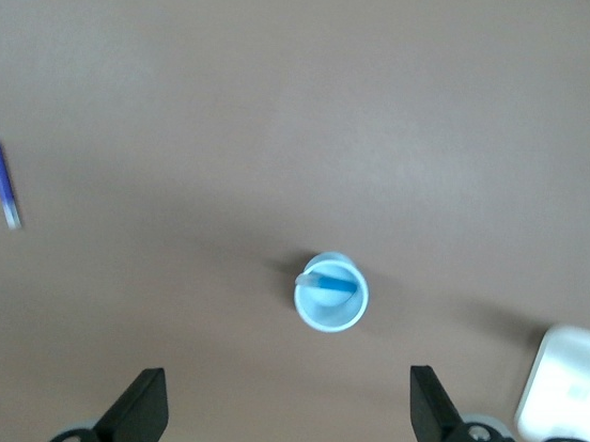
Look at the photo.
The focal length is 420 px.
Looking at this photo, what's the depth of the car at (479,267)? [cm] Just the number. no car in this image
Check whether the distance from the camera to the blue marker at (330,284) is below 74 cm. yes
